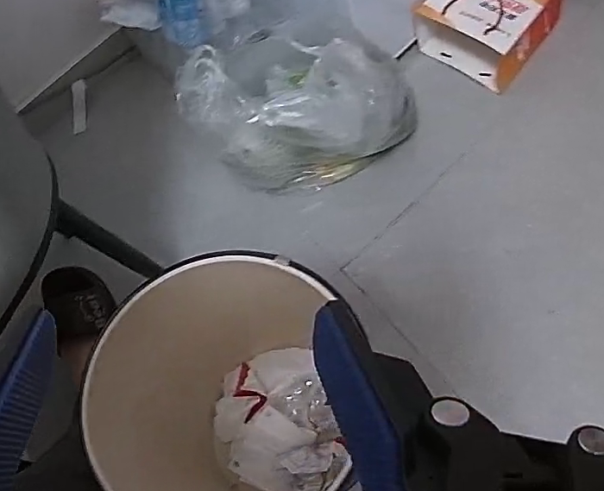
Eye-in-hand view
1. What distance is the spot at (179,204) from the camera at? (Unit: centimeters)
about 100 cm
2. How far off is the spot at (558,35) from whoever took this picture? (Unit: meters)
about 0.95 m
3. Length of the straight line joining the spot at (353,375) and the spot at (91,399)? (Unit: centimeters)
about 38 cm
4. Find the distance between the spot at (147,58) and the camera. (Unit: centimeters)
about 114 cm
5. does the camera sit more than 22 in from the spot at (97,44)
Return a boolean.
true
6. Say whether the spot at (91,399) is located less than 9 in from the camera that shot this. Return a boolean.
false
